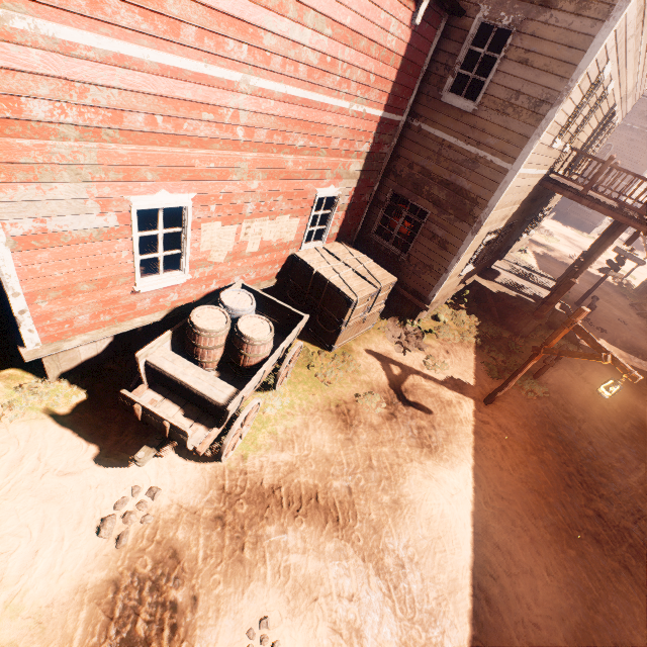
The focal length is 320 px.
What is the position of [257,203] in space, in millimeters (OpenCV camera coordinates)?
(-1295, -2343, 6328)

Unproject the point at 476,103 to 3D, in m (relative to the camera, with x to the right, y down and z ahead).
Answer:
(3.47, -4.98, 7.33)

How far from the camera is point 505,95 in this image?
6.98 m

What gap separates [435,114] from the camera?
7.98 m

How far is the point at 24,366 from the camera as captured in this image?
571cm

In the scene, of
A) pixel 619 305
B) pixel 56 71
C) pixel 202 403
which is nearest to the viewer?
pixel 56 71

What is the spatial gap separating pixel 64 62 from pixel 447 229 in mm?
8007

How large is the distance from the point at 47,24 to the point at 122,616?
6.41 metres

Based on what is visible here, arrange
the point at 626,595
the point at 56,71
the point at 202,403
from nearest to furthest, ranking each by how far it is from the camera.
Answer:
1. the point at 56,71
2. the point at 202,403
3. the point at 626,595

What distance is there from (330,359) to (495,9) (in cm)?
823

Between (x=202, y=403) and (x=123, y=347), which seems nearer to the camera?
(x=202, y=403)

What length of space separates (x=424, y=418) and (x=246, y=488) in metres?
4.43

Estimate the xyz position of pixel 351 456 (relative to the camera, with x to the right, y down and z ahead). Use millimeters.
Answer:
(550, 2631, 6402)

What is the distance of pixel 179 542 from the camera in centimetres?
458

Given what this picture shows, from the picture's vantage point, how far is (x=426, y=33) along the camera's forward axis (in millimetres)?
6695

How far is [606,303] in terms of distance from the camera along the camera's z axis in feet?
60.6

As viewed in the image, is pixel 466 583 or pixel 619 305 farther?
pixel 619 305

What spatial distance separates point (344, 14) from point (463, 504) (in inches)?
351

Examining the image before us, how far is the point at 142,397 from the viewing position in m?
4.94

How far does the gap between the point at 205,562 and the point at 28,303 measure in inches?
171

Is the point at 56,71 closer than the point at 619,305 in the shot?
Yes

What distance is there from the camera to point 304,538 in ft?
16.7

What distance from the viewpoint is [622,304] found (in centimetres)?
1928
